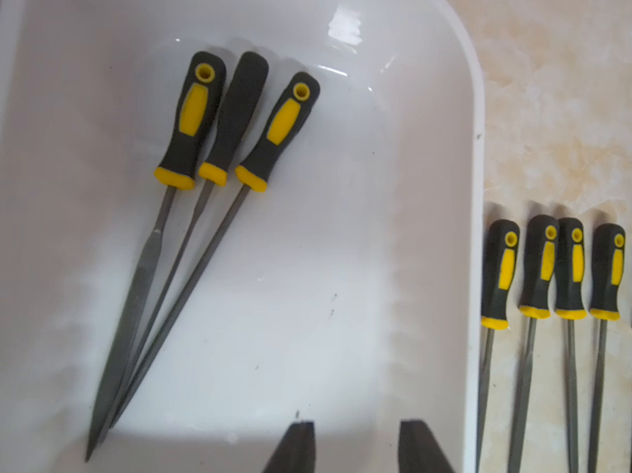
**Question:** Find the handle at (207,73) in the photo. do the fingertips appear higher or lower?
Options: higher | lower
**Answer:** lower

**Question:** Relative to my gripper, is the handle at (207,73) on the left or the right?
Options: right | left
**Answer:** left

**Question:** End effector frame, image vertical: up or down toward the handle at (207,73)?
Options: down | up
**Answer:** up

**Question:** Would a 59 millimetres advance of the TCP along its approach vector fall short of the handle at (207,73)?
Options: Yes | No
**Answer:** Yes

